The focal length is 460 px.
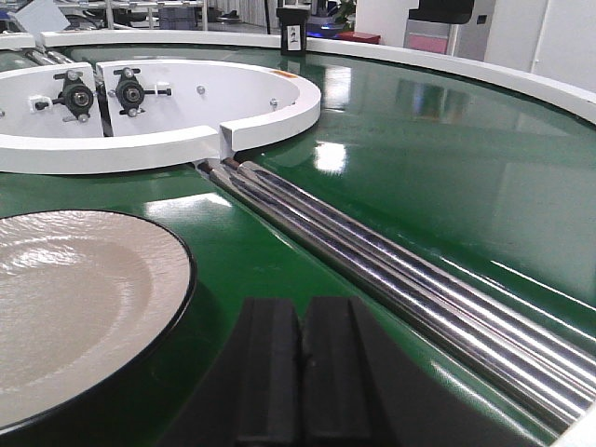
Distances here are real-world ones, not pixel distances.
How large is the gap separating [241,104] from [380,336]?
0.997 m

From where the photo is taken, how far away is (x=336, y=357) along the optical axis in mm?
92

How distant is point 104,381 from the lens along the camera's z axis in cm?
23.9

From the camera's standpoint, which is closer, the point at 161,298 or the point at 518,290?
the point at 161,298

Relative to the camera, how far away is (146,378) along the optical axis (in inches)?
11.62

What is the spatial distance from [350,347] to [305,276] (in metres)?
0.302

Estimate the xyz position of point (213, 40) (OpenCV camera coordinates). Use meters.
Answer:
(-0.273, -0.556, 1.507)

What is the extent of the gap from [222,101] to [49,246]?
0.755 meters

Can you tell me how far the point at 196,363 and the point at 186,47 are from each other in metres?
1.344

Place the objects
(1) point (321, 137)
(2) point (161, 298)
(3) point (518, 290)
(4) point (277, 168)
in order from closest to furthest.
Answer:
1. (2) point (161, 298)
2. (3) point (518, 290)
3. (4) point (277, 168)
4. (1) point (321, 137)

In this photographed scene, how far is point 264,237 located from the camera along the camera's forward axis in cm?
45.3

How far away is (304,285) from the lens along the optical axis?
1.261 feet

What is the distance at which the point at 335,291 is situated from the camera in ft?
1.250

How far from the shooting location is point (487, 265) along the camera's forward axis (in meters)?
0.425

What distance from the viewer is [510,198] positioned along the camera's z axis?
21.77 inches

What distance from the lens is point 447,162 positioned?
65.8 centimetres

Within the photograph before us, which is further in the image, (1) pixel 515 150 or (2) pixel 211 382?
(1) pixel 515 150

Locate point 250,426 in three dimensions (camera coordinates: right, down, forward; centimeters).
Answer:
(-0.7, 3.3, 7.2)

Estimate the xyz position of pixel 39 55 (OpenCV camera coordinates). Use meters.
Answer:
(-0.680, -0.412, 1.226)

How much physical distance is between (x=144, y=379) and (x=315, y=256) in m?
0.197

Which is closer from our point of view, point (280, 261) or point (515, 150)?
point (280, 261)

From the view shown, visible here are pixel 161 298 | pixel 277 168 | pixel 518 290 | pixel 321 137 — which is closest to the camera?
pixel 161 298
